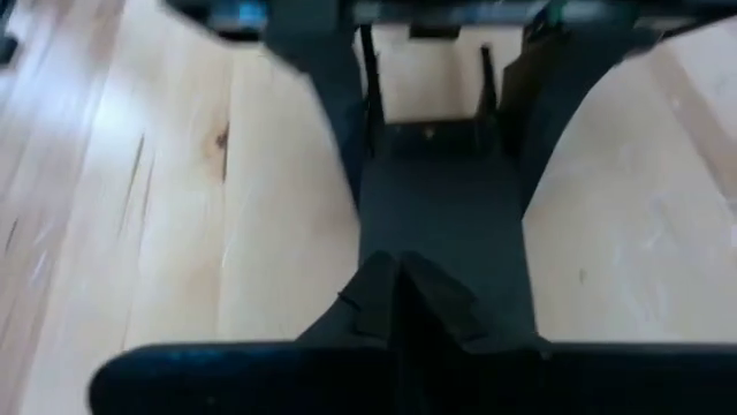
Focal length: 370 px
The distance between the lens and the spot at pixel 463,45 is 192 mm.
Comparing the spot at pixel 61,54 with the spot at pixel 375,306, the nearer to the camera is the spot at pixel 375,306.
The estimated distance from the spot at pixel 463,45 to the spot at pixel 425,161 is 101 mm.
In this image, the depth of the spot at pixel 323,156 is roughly 176 mm.
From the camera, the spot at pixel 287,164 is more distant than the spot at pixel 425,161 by 53 mm.
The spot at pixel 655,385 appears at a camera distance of 37 mm.
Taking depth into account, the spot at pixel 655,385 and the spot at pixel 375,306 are 43 mm apart.
